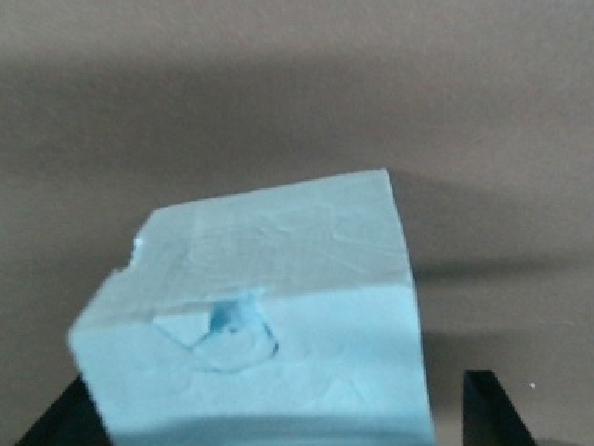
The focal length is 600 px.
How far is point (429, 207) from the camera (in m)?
0.152
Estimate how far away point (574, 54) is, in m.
0.139
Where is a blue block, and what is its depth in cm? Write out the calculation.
Position in the image: (247, 357)
Edges: (95, 401), (422, 352)
Size in pixels = √((422 - 95)² + (401 - 352)²) = 331 px
Real size ≈ 5.6 cm
Depth = focal length × real size / size in pixels = 600 × 5.6 / 331 = 10.2 cm
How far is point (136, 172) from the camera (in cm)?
14.9
